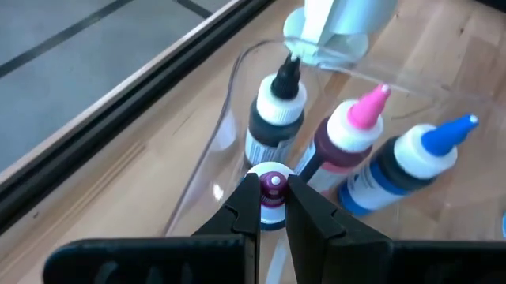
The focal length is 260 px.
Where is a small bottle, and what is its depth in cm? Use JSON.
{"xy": [417, 155], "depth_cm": 13.2}
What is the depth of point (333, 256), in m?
0.06
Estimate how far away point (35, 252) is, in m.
0.18
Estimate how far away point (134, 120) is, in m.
0.24
